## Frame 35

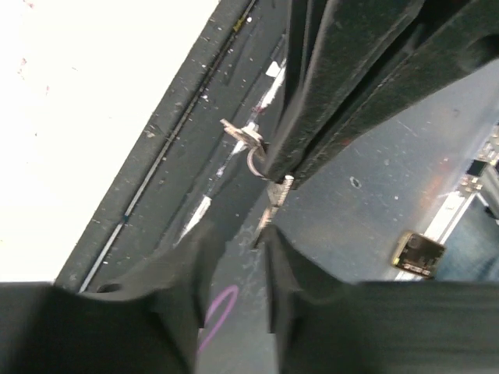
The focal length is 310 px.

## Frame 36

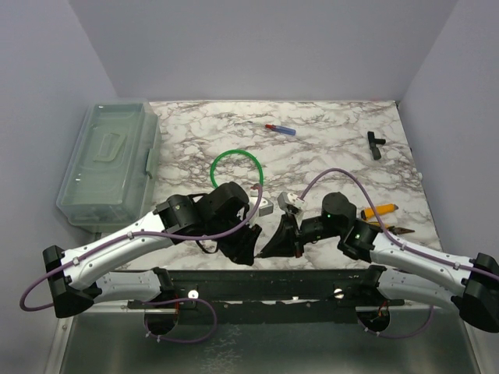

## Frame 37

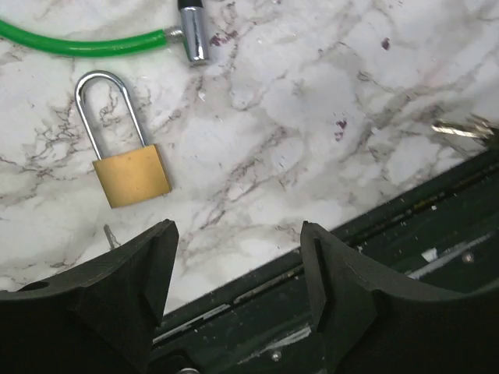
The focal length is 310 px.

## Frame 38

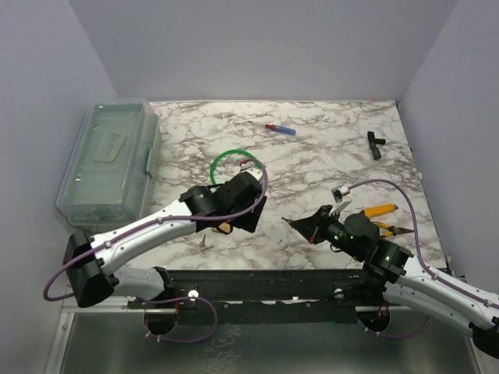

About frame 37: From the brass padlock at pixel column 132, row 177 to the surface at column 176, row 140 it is 2.0 inches.
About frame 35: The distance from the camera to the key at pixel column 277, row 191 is 5.1 inches.
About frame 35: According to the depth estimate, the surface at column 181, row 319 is 3.2 inches from the camera.
